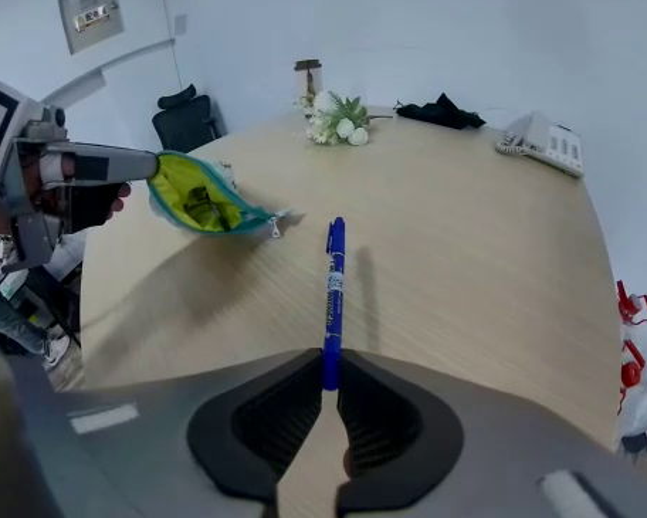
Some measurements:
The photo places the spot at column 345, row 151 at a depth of 0.417 m.
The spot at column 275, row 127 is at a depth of 0.643 m.
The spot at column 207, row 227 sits 0.221 m from the camera.
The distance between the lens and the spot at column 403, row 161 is 0.360 m.
